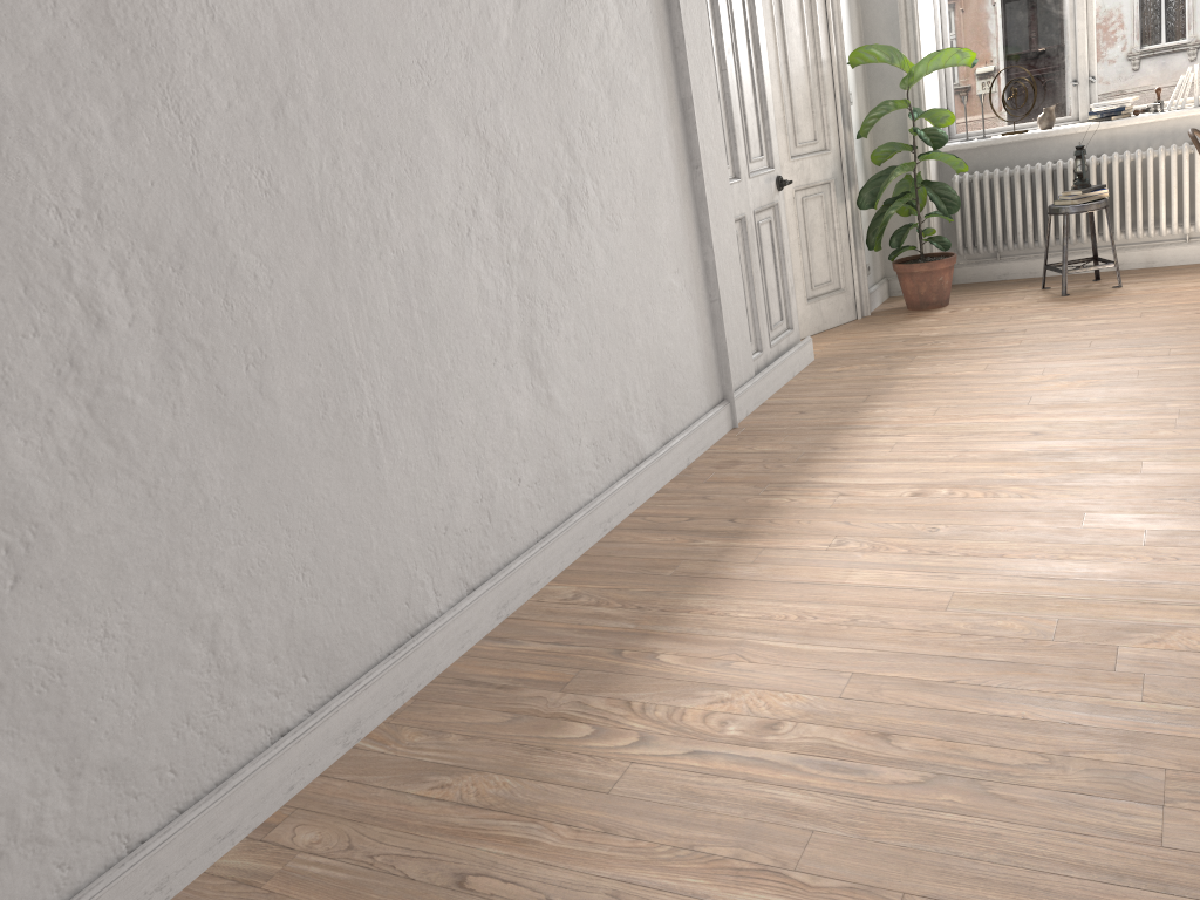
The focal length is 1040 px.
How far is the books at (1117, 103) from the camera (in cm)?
652.2
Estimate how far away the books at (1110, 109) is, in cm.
653.9
